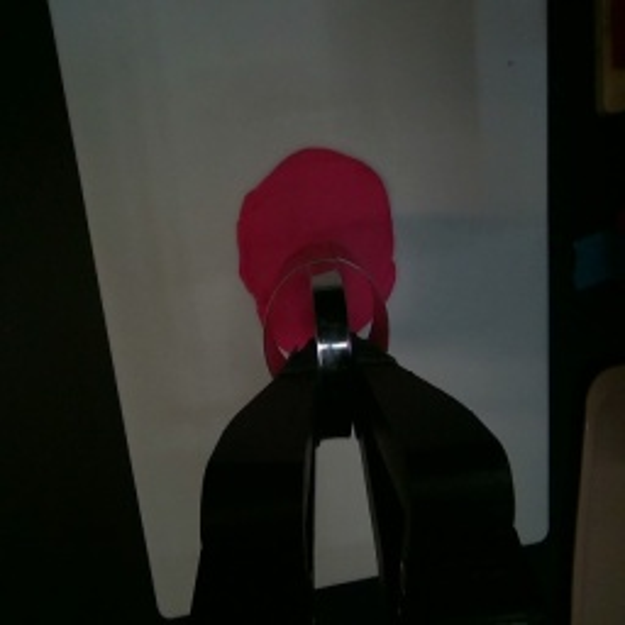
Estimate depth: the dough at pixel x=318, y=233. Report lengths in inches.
8.9
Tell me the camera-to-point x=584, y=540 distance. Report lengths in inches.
11.3
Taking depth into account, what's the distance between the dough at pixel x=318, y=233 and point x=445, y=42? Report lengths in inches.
4.6
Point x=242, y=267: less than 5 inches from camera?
No
